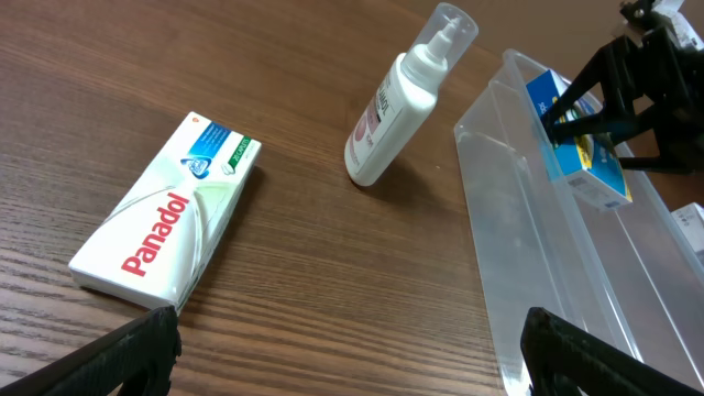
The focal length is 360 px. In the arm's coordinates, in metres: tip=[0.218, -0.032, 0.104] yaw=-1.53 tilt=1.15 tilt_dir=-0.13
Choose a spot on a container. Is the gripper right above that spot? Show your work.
Container: at (553, 253)
Going straight down, the gripper lands: below the picture
Error right in the picture ≈ 0.167 m
Error up in the picture ≈ 0.086 m
Picture right, in the arm's axes = (cos(yaw), sin(yaw)) = (cos(-1.53), sin(-1.53)) = (0.041, -0.999)
Picture up, in the arm's axes = (-sin(yaw), cos(yaw)) = (0.999, 0.041)
Move = error right * picture right + error up * picture up = 0.167 * (0.041, -0.999) + 0.086 * (0.999, 0.041) = (0.093, -0.163) m
New position = tip + move = (0.218, -0.032) + (0.093, -0.163) = (0.311, -0.195) m
Length of the move = sqrt(0.093^2 + (-0.163)^2) = 0.188 m
Lined up (within 0.02 m)? 0.188 >= 0.02, so no
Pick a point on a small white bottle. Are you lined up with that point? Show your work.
Small white bottle: at (402, 105)
Going straight down, the gripper lands: below the picture
Error right in the picture ≈ 0.048 m
Error up in the picture ≈ 0.159 m
Picture right, in the arm's axes = (cos(yaw), sin(yaw)) = (cos(-1.53), sin(-1.53)) = (0.041, -0.999)
Picture up, in the arm's axes = (-sin(yaw), cos(yaw)) = (0.999, 0.041)
Move = error right * picture right + error up * picture up = 0.048 * (0.041, -0.999) + 0.159 * (0.999, 0.041) = (0.161, -0.041) m
New position = tip + move = (0.218, -0.032) + (0.161, -0.041) = (0.379, -0.073) m
Length of the move = sqrt(0.161^2 + (-0.041)^2) = 0.166 m
Lined up (within 0.02 m)? 0.166 >= 0.02, so no
